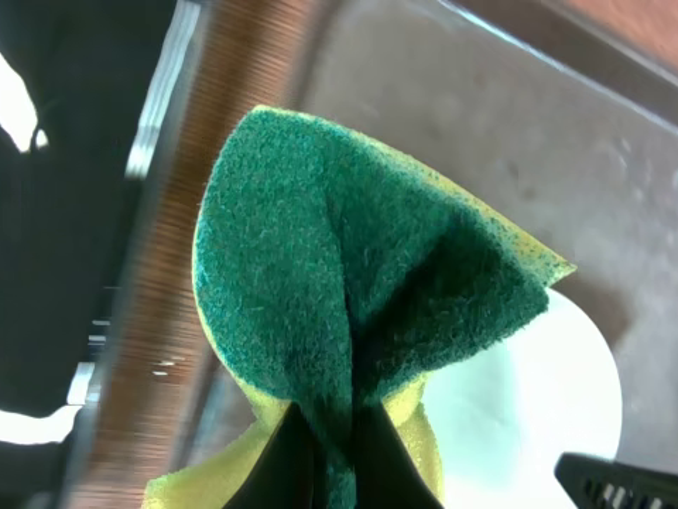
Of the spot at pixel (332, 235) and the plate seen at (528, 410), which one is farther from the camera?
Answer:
The plate seen at (528, 410)
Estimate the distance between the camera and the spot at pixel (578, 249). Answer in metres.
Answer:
0.229m
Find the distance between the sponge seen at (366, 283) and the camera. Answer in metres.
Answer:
0.093m
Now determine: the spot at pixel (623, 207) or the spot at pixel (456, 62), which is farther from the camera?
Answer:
The spot at pixel (623, 207)
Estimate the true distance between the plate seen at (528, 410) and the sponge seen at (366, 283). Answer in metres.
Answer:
0.191m
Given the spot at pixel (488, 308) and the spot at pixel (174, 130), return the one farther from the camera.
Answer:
The spot at pixel (174, 130)
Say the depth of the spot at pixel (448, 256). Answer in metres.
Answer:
0.092m
